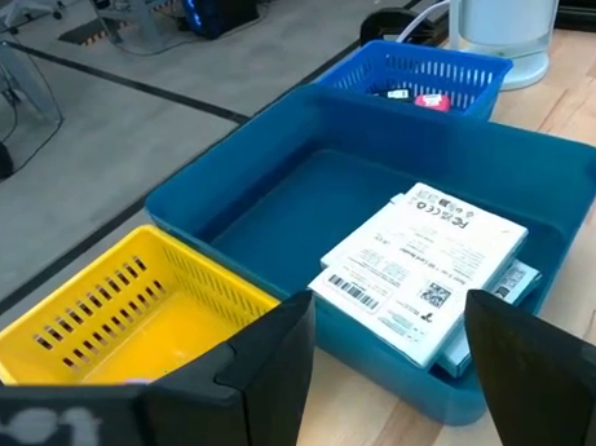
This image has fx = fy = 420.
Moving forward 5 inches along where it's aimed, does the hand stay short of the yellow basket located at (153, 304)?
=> yep
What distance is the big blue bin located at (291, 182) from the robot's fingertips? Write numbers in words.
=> eleven inches
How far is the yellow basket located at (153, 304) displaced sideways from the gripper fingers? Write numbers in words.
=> six inches to the left
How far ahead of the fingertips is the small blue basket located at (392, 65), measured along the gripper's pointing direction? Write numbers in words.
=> fifteen inches
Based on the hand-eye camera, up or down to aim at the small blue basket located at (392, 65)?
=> up
